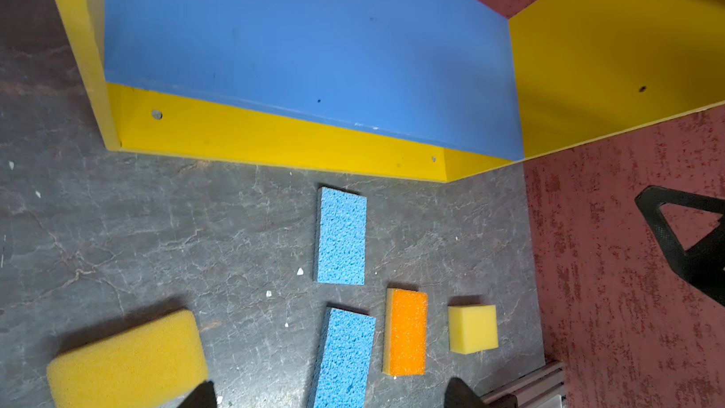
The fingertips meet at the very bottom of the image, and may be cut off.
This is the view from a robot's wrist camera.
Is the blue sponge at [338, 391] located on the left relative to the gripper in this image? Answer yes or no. no
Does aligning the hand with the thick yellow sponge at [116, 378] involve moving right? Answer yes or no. no
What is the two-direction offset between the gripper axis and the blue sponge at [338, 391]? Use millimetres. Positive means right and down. (13, 258)
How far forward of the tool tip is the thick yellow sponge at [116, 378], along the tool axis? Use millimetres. 118
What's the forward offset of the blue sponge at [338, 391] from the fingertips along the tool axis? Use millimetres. 191
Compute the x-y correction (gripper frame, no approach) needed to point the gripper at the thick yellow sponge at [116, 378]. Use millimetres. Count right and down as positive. (-183, 139)
